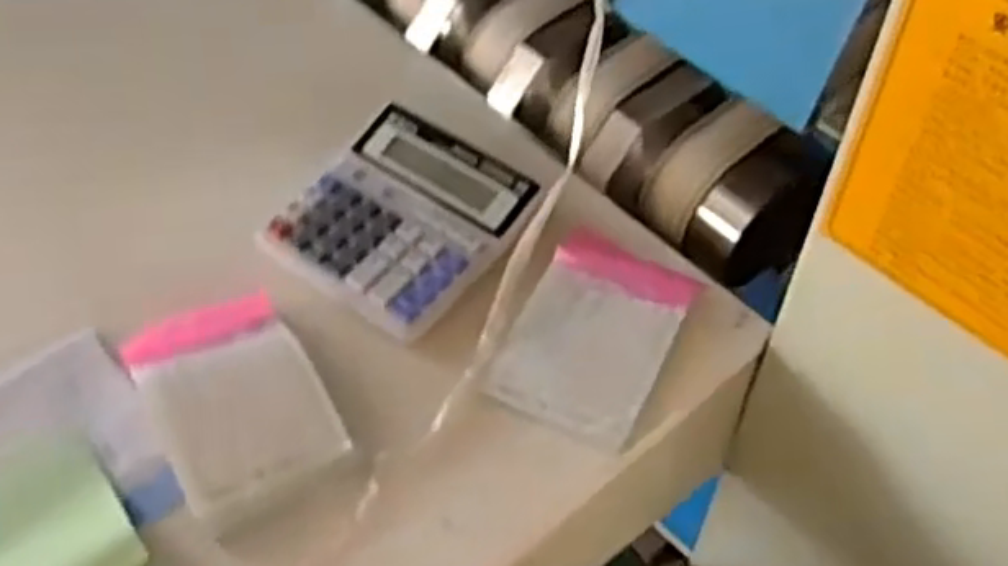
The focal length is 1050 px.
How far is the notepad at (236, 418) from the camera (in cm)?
70.0
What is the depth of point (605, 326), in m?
0.733
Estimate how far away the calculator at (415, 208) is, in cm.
78.7
